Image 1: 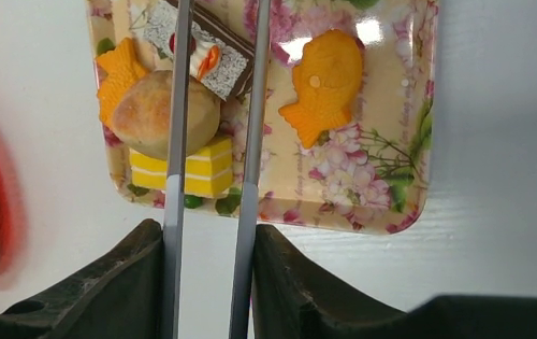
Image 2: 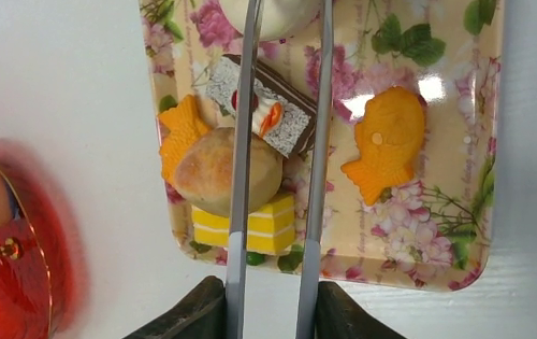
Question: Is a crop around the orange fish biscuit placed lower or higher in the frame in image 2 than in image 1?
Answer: lower

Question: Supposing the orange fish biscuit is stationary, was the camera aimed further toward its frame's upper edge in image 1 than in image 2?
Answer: no

